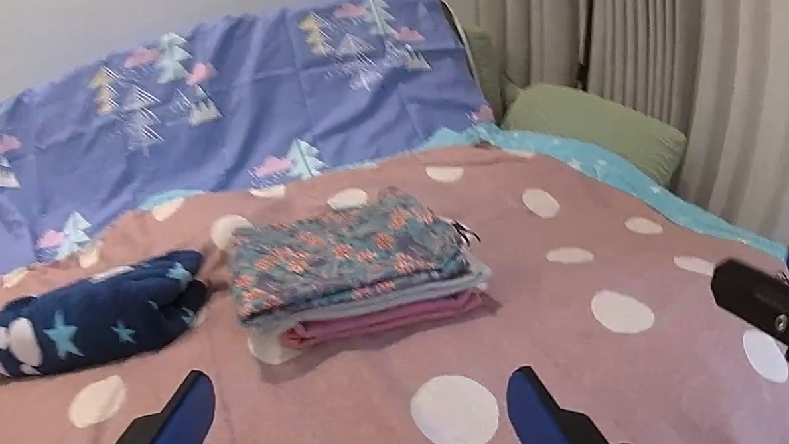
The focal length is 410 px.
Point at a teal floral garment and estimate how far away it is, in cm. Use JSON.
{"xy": [385, 246], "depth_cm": 39.4}
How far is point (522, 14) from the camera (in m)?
1.158
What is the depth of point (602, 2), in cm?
83.4
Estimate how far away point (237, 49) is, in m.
0.923
